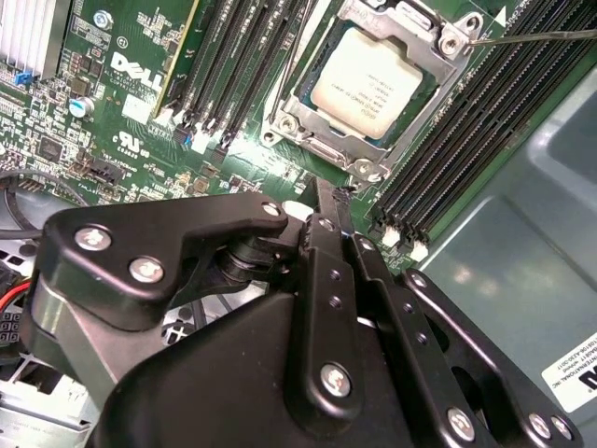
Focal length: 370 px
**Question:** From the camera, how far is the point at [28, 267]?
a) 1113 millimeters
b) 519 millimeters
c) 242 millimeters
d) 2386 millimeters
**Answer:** c

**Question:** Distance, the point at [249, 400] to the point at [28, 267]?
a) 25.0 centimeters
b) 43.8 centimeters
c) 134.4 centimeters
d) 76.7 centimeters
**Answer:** a

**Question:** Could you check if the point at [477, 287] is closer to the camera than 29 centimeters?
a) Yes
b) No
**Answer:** a

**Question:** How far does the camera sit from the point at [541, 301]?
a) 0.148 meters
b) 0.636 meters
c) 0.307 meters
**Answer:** a

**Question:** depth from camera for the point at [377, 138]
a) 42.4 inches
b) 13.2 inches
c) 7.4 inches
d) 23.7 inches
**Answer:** c

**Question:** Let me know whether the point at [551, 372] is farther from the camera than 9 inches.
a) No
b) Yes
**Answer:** a

